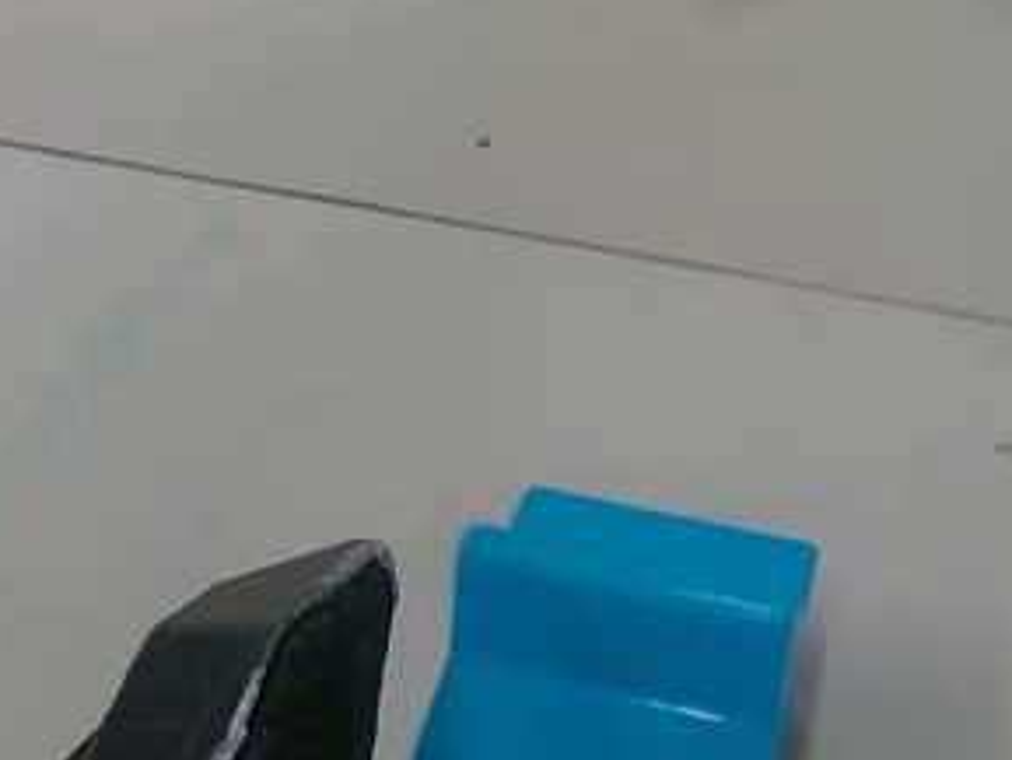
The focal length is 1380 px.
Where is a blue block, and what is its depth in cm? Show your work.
Position in the image: (607, 726)
Edges: (452, 649), (784, 719)
Size in pixels = √((784 - 452)² + (719 - 649)²) = 339 px
True size ≈ 2.9 cm
Distance = focal length × true size / size in pixels = 1380 × 2.9 / 339 = 11.8 cm
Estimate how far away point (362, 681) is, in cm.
9.4
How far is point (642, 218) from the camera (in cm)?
17.9
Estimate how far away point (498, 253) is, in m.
0.174
